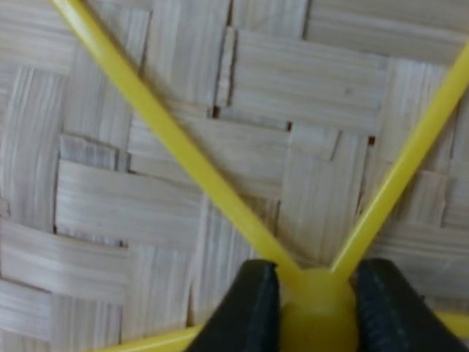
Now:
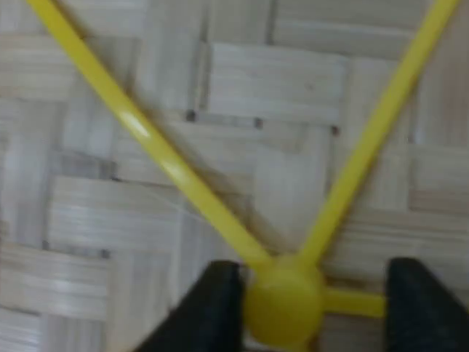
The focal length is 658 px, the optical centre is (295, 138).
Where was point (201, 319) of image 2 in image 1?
on the gripper
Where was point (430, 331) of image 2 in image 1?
on the gripper
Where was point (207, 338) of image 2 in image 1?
on the gripper
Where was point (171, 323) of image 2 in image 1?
on the gripper
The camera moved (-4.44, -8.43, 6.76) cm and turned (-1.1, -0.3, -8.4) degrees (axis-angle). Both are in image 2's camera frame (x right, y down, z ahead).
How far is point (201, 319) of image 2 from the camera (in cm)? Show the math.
In image 1: it moves with the camera, so can't triangulate
Depth ≈ 9.2 cm
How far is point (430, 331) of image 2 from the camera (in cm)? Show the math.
In image 1: it moves with the camera, so can't triangulate
Depth ≈ 9.0 cm
